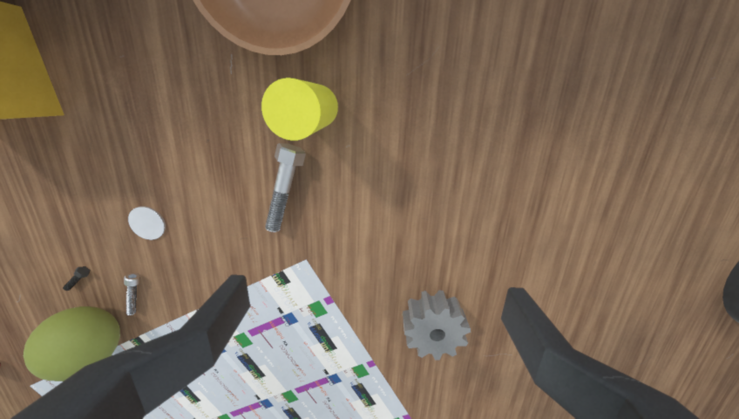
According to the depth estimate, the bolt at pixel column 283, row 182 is 0.18 meters from the camera.
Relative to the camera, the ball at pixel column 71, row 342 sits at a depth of 0.20 meters.
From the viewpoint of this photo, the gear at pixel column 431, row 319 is 0.21 meters away.
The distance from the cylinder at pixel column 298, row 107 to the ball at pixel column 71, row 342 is 0.23 meters.
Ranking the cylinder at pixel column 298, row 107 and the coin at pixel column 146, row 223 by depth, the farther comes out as the coin.
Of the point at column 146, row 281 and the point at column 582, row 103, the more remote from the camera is the point at column 146, row 281.
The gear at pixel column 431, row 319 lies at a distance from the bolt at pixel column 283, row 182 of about 0.14 meters.
